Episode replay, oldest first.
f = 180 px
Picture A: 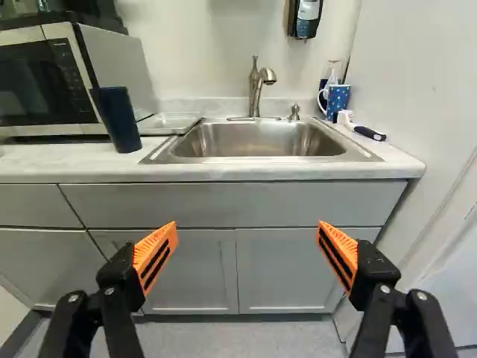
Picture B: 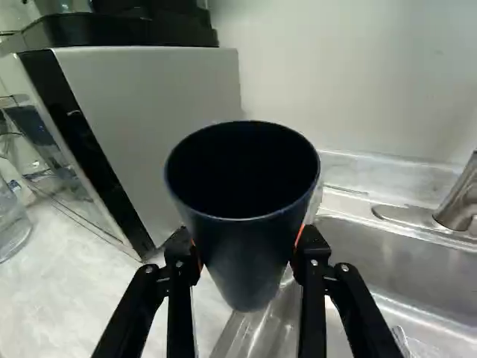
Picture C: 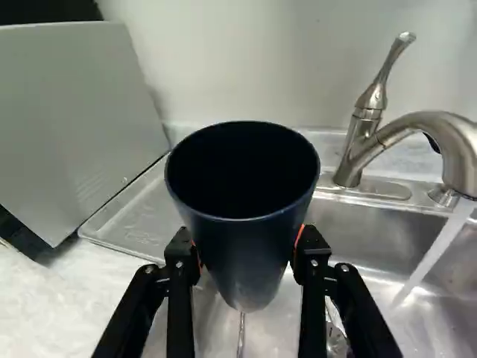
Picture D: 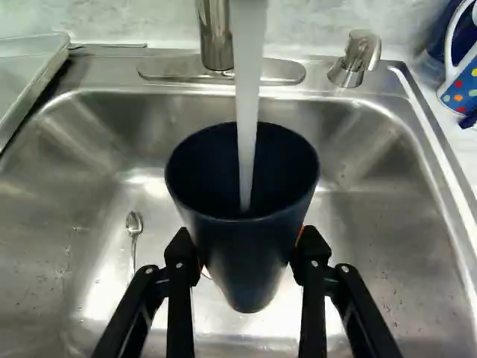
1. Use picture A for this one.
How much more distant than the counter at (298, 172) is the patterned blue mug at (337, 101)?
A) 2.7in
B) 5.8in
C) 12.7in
C
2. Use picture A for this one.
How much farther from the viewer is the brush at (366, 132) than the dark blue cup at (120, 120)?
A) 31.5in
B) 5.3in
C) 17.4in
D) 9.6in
B
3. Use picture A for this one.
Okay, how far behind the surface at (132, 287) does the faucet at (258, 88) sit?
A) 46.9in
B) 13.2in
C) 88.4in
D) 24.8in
D
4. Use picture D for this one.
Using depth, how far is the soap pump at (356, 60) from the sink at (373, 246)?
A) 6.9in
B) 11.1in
B
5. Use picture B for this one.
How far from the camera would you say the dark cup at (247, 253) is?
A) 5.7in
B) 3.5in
B
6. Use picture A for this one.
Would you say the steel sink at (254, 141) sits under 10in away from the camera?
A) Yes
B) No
B
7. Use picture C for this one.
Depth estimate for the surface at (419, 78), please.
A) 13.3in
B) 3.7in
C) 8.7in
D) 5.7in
A
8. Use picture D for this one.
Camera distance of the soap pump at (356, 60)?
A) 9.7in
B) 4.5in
A
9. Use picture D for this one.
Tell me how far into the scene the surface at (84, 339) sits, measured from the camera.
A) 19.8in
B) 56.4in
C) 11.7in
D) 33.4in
C
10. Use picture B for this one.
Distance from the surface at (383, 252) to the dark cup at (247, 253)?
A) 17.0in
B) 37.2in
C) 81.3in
A
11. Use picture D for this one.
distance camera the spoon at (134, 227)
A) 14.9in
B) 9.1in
A
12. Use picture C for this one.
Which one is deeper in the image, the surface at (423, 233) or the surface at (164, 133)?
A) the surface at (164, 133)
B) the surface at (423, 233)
A
